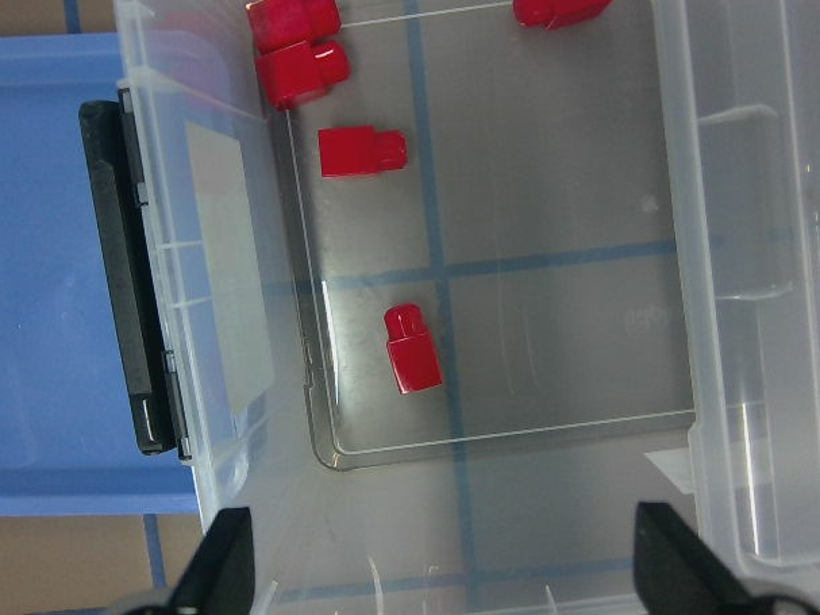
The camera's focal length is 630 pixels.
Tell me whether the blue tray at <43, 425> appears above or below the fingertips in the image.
above
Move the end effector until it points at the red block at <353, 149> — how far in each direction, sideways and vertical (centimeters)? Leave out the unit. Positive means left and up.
(+3.9, +12.2)
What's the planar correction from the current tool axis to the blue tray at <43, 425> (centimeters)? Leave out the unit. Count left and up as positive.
(+27.6, -7.6)
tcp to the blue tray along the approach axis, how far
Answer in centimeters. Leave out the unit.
30.0
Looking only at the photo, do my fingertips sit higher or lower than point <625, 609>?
higher
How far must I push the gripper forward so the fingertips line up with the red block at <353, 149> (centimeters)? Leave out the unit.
26.4
